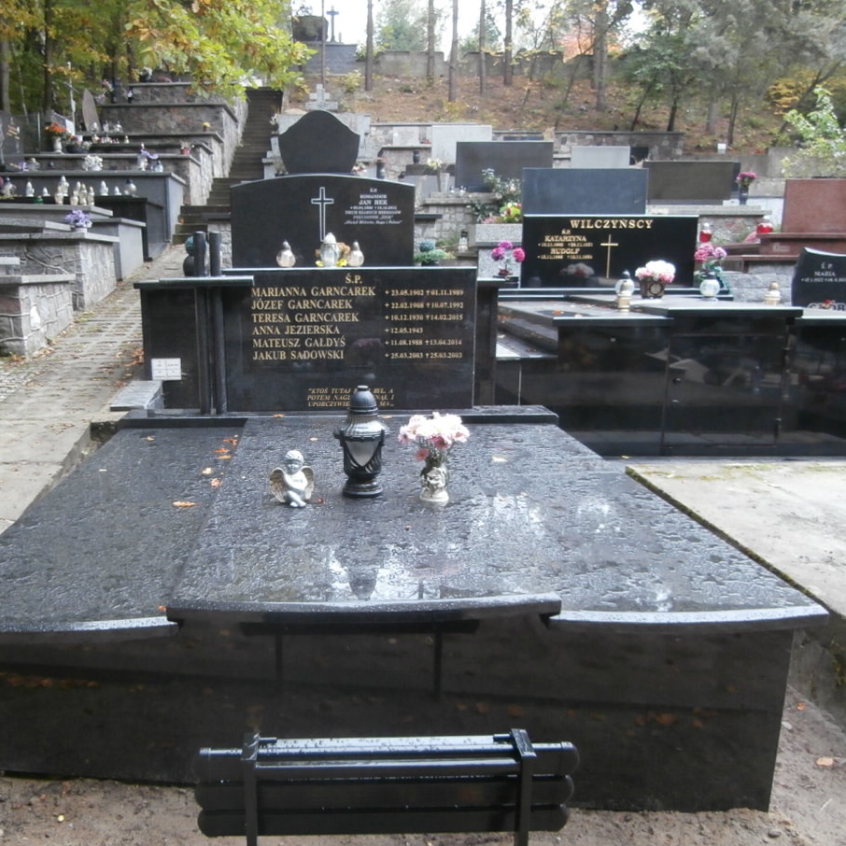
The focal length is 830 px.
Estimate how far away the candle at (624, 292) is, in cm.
546.7
